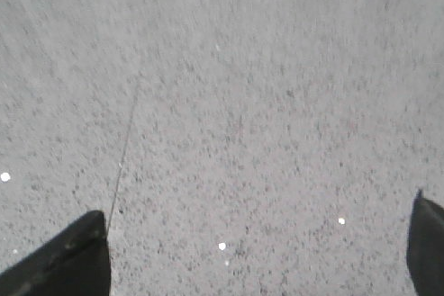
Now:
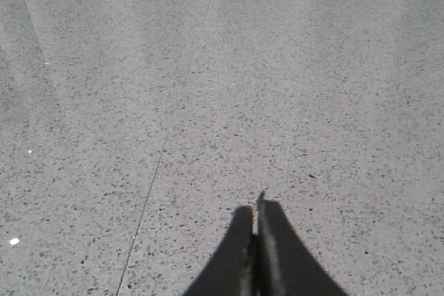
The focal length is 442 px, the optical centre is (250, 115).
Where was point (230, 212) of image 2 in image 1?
[211, 135]
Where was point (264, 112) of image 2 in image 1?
[240, 26]
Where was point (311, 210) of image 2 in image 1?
[289, 128]
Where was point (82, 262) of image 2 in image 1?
[73, 192]
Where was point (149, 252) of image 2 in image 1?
[137, 178]
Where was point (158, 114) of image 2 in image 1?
[130, 36]
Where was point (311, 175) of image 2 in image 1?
[288, 92]
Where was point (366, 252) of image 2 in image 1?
[340, 164]
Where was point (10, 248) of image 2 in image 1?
[2, 184]
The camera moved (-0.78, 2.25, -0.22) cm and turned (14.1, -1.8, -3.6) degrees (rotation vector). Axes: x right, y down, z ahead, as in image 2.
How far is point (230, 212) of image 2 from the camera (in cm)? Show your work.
In image 1: (211, 135)
Lens distortion: small
Without the rotation = (211, 135) rotated by (-14.1, 1.8, 3.6) degrees = (219, 245)
Parallax in y = 245 - 212 = 33 px
Pixels from centre = 245 - 115 = 130 px
Depth = (focal length × move down - pixels from centre × move ahead) / parallax = (442 × 2.25 - 130 × (-0.22)) / 33 = (994.5 - (-28.6)) / 33 = 1023.1 / 33 = 31.0 cm
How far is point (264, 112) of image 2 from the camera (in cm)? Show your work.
In image 1: (240, 26)
Lens distortion: small
Without the rotation = (240, 26) rotated by (-14.1, 1.8, 3.6) degrees = (256, 136)
Parallax in y = 136 - 112 = 24 px
Pixels from centre = 136 - 115 = 21 px
Depth = (focal length × move down - pixels from centre × move ahead) / parallax = (442 × 2.25 - 21 × (-0.22)) / 24 = (994.5 - (-4.62)) / 24 = 999.12 / 24 = 41.6 cm
